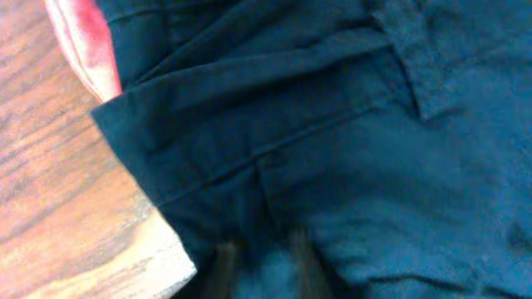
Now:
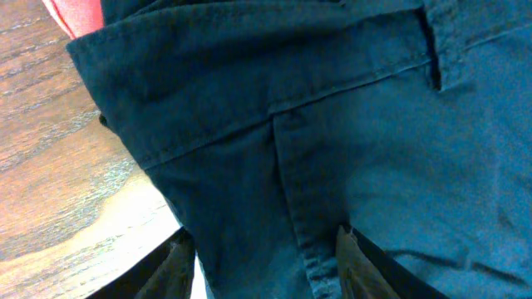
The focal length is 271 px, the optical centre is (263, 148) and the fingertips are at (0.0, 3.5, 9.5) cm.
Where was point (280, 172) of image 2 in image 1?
[268, 205]
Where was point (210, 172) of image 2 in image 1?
[209, 209]
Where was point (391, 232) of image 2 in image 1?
[386, 257]
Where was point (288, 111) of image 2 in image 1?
[269, 152]
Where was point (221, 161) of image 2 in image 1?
[217, 198]
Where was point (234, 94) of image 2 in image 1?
[224, 141]
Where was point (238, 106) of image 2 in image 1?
[226, 152]
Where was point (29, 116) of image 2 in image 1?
[75, 161]
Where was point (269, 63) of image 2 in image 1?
[250, 111]
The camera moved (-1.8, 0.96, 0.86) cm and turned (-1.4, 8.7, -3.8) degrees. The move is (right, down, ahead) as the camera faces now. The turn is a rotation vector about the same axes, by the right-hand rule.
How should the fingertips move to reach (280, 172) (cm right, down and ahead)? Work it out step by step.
Match in image 1: (268, 205)
Lens distortion: small
With the camera's turn undone = (268, 205) rotated by (1.4, -8.7, 3.8) degrees = (223, 197)
Parallax in x = 223 - 280 = -57 px
Pixels from centre = 223 - 263 = -40 px
Depth = (focal length × move right - pixels from centre × move ahead) / parallax = (271 × (-1.8) - (-40) × 0.86) / (-57) = (-487.8 - (-34.4)) / (-57) = -453.4 / (-57) = 8.0 cm
Right of the camera = (x - centre x) × depth / focal length = (280 - 263) × 8.0 / 271 = 0.5 cm
Down from the camera = (y - centre y) × depth / focal length = (172 - 148) × 8.0 / 271 = 0.7 cm
From the fingertips = (right, down, depth) - fingertips = (0.5, 0.7, 8.0) - (0.0, 3.5, 9.5) = (0.5, -2.8, -1.5) cm
If I closed now, would that point be between the fingertips? no
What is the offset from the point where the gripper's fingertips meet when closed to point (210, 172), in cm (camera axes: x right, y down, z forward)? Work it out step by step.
Match in image 1: (209, 209)
Lens distortion: small
With the camera's turn undone = (209, 209) rotated by (1.4, -8.7, 3.8) degrees = (161, 199)
Parallax in x = 161 - 210 = -49 px
Pixels from centre = 161 - 263 = -102 px
Depth = (focal length × move right - pixels from centre × move ahead) / parallax = (271 × (-1.8) - (-102) × 0.86) / (-49) = (-487.8 - (-87.72)) / (-49) = -400.08 / (-49) = 8.2 cm
Right of the camera = (x - centre x) × depth / focal length = (210 - 263) × 8.2 / 271 = -1.6 cm
Down from the camera = (y - centre y) × depth / focal length = (172 - 148) × 8.2 / 271 = 0.7 cm
From the fingertips = (right, down, depth) - fingertips = (-1.6, 0.7, 8.2) - (0.0, 3.5, 9.5) = (-1.6, -2.8, -1.3) cm
If I closed now, would that point be between the fingertips? no
